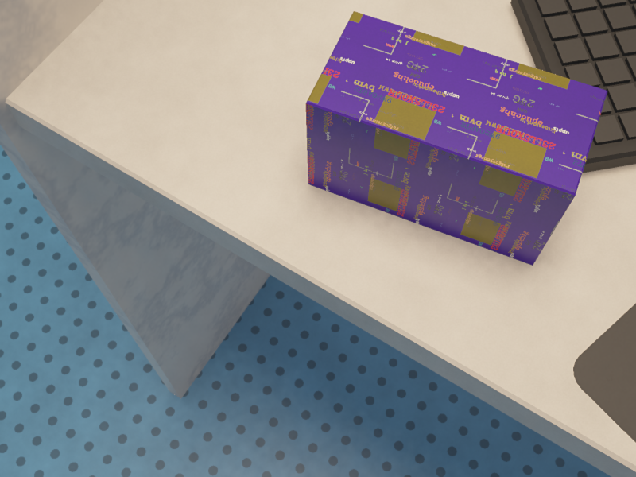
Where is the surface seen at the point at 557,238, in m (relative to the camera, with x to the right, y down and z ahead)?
(0.132, 0.000, 0.419)

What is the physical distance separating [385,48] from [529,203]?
10.3cm

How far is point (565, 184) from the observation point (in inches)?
13.52

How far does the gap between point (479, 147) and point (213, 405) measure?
797mm

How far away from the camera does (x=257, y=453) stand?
1.038m

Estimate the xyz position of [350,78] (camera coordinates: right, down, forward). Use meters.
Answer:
(0.016, -0.078, 0.370)

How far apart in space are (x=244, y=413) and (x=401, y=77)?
776mm

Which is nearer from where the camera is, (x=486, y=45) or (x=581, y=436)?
(x=581, y=436)

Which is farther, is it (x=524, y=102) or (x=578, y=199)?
(x=578, y=199)

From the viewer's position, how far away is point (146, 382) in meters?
1.082

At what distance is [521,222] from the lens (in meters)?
0.379

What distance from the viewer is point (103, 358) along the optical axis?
109.8 centimetres

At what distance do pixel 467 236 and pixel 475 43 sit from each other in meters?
0.140

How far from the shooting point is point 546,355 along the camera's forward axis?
38.9cm

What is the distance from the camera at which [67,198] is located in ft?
1.880

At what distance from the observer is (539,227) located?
0.376 meters

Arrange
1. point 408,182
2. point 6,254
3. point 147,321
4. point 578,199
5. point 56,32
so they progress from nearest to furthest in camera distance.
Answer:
1. point 408,182
2. point 578,199
3. point 56,32
4. point 147,321
5. point 6,254

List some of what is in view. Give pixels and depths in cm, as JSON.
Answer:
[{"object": "box", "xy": [449, 136], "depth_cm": 35.5}]
